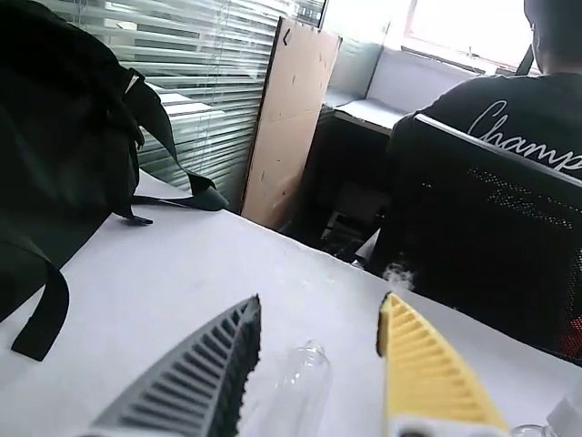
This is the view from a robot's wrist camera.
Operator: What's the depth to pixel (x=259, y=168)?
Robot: 1.109 m.
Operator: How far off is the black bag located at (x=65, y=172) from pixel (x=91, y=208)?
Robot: 0.044 m.
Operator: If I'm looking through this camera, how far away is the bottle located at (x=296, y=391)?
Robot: 0.320 m.
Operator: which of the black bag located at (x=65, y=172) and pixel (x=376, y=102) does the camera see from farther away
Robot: Pixel (x=376, y=102).
